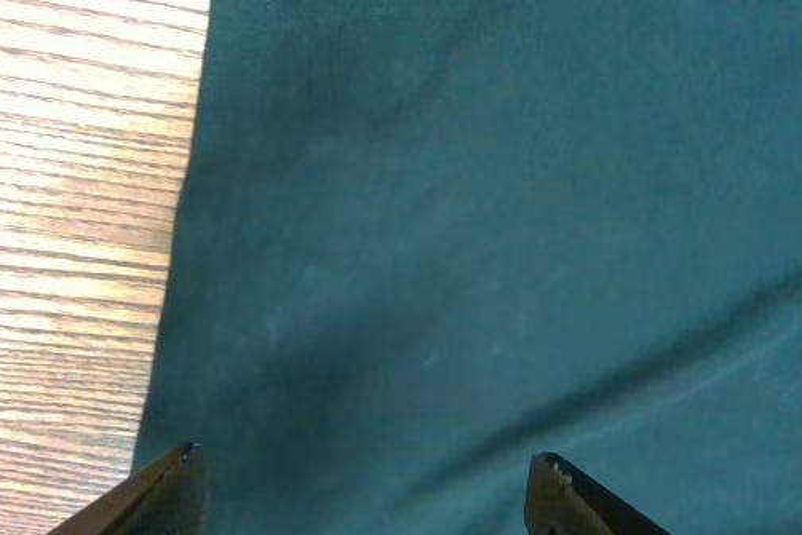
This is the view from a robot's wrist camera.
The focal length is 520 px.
Q1. How far forward must the end effector still travel before its fingertips come level with the garment located at (526, 254)? Give it in inches. Roughly is fine. Leave out the unit.
A1. 4

Q2. Left or right of the claw is the garment located at (526, 254)?
A2. right

